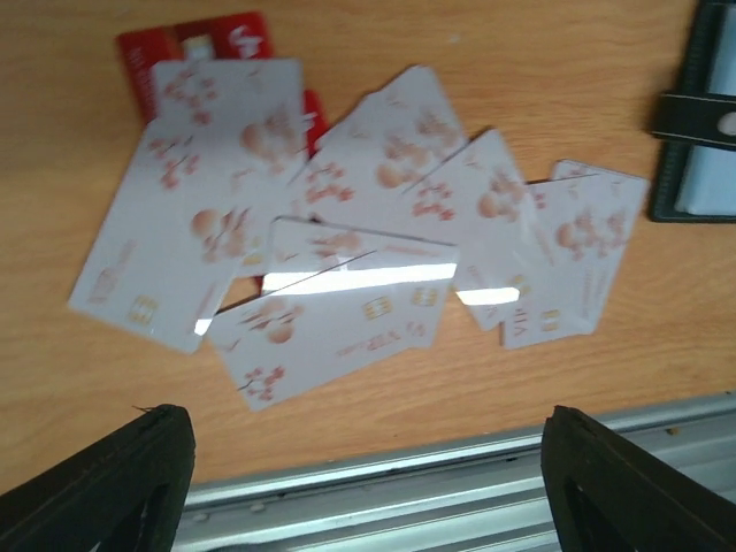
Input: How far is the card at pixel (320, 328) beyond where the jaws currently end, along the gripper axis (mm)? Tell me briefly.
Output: Roughly 106 millimeters.
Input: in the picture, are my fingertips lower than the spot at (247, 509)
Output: No.
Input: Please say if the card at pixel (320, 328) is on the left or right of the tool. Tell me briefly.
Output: Left for the card at pixel (320, 328).
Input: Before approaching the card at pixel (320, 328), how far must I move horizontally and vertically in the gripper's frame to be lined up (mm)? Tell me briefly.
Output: Shift 23 millimeters left and 43 millimeters down.
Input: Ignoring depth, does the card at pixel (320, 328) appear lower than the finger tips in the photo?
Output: No.
